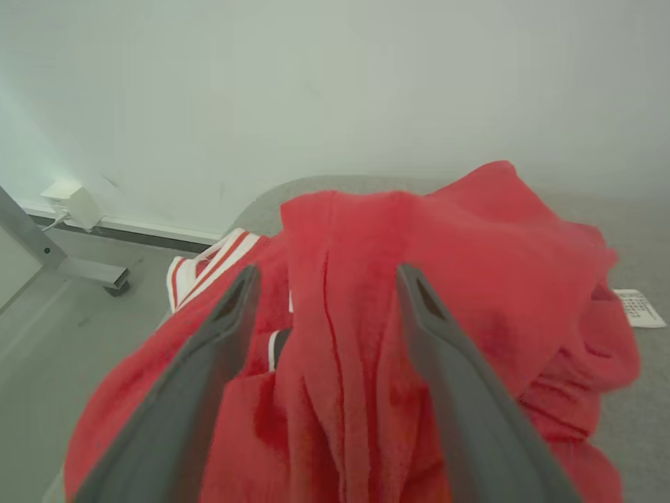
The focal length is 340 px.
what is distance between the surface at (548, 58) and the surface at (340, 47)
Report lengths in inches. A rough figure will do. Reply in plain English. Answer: It comes to 8 inches.
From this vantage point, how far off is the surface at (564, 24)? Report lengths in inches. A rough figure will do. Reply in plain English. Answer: About 12 inches.
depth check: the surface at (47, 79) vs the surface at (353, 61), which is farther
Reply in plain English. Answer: The more distant is the surface at (47, 79).
